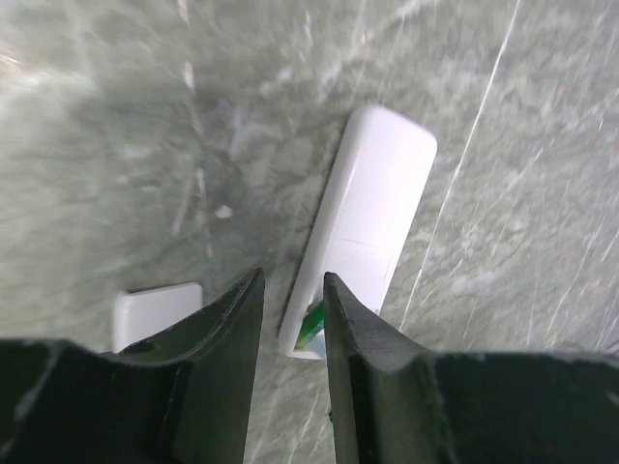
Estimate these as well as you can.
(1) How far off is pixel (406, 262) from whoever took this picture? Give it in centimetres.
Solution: about 23.7cm
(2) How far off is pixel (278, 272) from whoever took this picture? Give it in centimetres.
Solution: about 19.1cm
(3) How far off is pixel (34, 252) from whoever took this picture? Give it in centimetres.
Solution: about 13.5cm
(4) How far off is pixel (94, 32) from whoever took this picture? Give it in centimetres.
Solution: about 12.6cm
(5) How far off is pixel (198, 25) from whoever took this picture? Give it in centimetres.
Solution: about 14.2cm
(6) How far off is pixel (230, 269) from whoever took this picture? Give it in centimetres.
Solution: about 17.7cm
